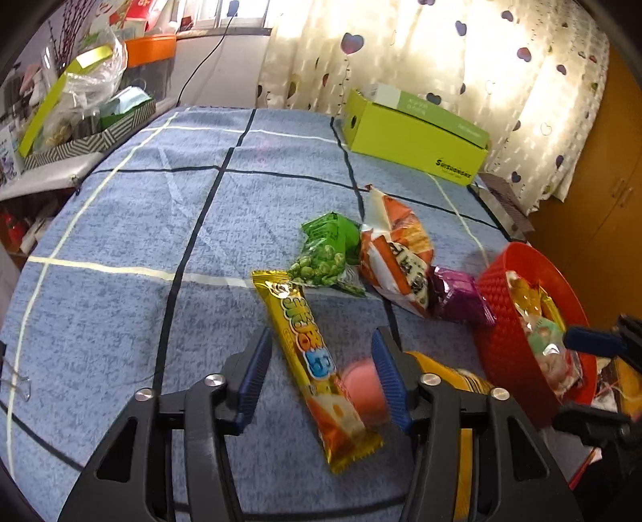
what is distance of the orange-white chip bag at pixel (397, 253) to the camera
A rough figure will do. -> 6 in
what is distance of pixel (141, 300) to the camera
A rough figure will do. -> 6 in
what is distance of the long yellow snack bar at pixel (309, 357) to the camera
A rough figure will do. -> 5 in
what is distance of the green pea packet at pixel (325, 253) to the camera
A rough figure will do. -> 7 in
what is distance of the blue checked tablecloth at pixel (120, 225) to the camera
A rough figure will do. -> 7 in
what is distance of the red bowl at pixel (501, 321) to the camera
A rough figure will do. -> 6 in
